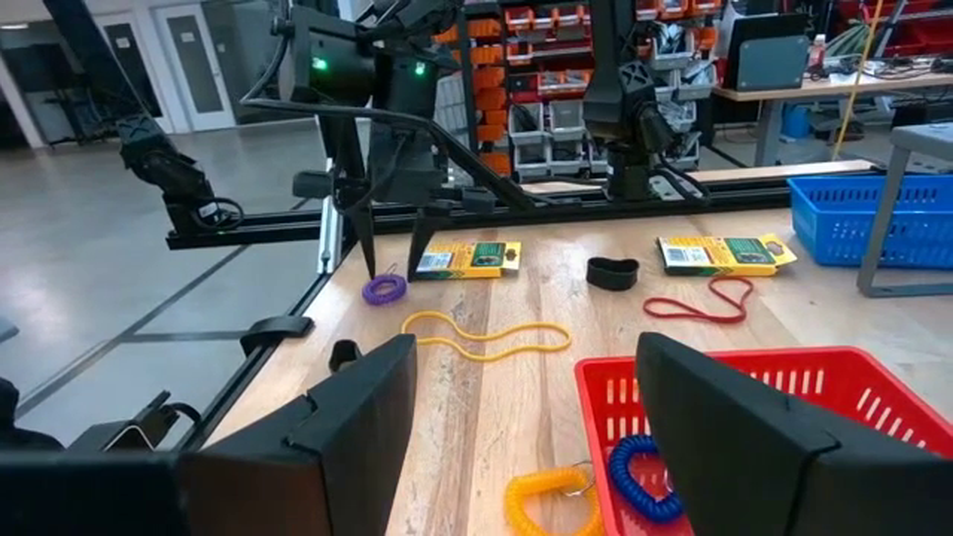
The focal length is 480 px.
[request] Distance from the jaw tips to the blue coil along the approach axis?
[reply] 3.2 inches.
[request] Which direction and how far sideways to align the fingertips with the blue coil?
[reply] Right 3.1 inches.
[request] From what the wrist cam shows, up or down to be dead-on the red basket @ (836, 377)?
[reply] Down.
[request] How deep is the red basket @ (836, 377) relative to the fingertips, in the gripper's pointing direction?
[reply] 4.9 inches.
